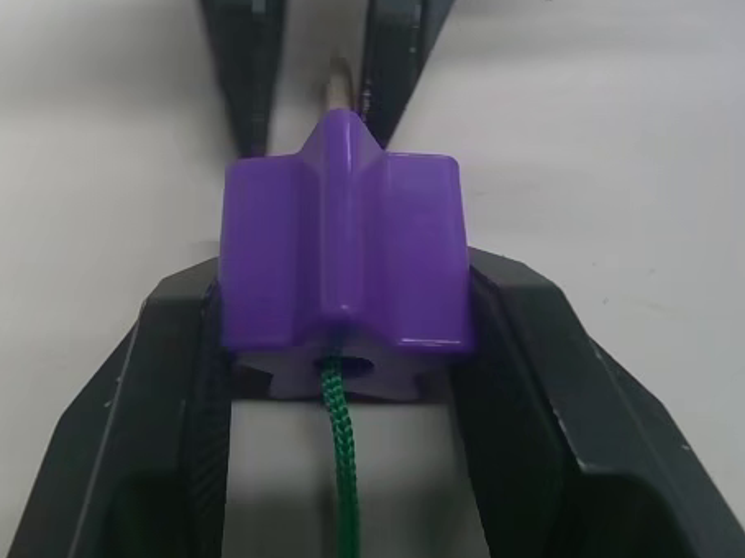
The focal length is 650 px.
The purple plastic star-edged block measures 3.1 cm across.
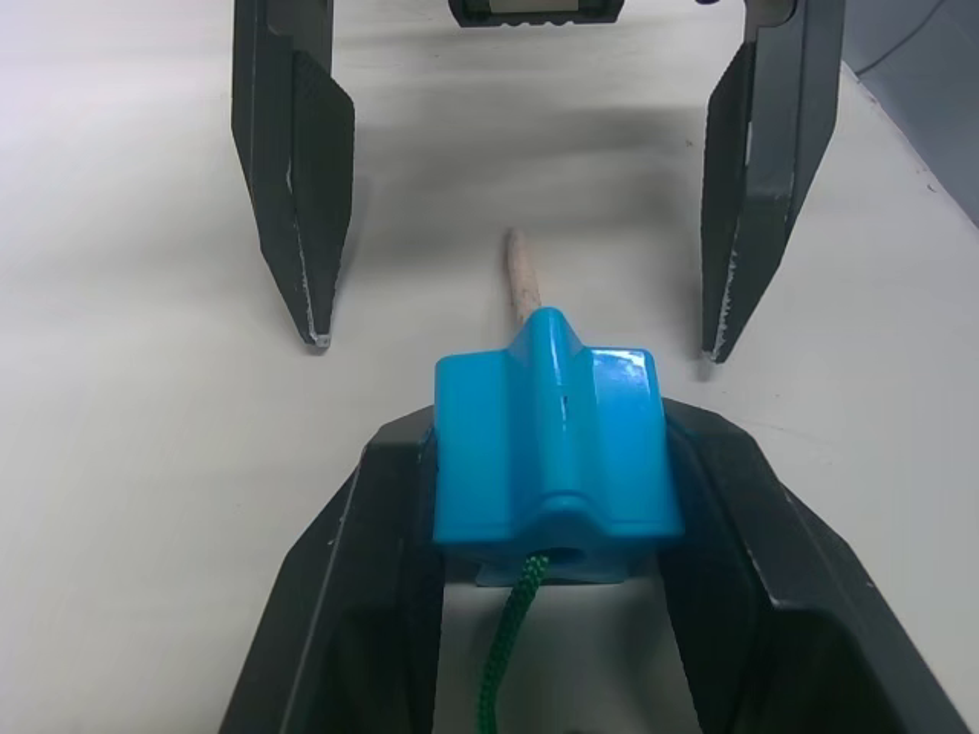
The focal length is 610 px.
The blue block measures 2.9 cm across.
